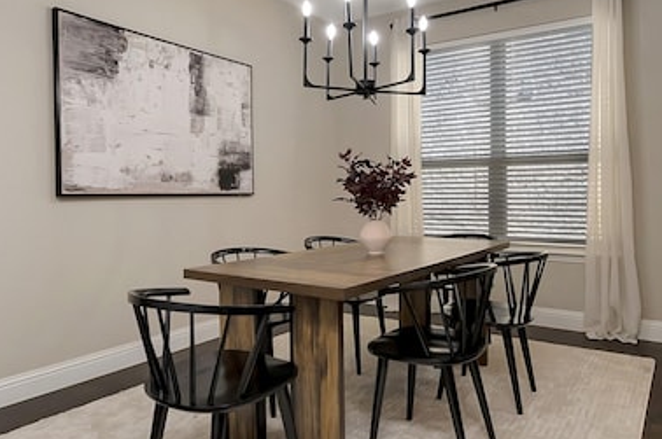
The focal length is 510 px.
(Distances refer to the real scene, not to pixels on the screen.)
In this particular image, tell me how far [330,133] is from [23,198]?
285cm

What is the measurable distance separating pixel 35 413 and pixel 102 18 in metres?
2.20

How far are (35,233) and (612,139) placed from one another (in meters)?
3.69

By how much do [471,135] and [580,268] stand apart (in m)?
1.36

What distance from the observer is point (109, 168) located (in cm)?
310

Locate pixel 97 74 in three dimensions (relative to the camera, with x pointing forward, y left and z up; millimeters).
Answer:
(3004, 1374, 863)

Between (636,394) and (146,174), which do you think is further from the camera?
(146,174)

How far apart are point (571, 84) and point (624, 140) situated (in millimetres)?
624

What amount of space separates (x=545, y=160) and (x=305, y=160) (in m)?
2.06

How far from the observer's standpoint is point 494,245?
297 centimetres

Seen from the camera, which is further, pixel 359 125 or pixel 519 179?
pixel 359 125

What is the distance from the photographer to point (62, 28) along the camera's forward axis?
2820 mm

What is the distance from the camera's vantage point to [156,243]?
3427 mm

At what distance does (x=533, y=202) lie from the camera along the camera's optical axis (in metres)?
4.06

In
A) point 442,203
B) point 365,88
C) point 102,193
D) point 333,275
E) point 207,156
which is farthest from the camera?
point 442,203

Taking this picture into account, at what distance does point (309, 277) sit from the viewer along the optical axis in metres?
1.89

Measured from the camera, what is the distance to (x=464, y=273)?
196cm

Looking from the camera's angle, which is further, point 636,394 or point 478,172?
point 478,172

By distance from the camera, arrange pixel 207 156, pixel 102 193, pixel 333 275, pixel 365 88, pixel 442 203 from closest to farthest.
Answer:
pixel 333 275 < pixel 365 88 < pixel 102 193 < pixel 207 156 < pixel 442 203

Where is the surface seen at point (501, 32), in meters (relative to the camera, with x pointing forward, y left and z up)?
(4.03, -1.39, 1.53)

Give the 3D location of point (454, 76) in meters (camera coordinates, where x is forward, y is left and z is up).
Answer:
(4.34, -1.07, 1.25)

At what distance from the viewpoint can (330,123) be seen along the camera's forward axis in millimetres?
4964

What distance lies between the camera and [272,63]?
14.1 feet
